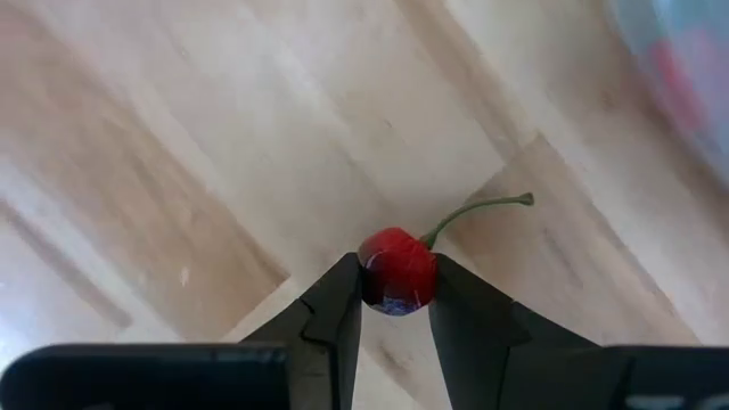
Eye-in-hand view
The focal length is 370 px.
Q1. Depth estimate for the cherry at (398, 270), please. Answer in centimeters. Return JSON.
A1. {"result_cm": 9.1}

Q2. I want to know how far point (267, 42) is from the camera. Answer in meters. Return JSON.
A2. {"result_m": 0.102}

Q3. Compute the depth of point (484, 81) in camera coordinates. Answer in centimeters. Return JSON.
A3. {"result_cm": 10.9}

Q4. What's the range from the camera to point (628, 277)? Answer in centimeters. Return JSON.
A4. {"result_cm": 12.3}

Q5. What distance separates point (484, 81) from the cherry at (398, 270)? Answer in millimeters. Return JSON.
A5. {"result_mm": 62}

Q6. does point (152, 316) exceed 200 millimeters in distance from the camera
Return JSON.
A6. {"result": false}

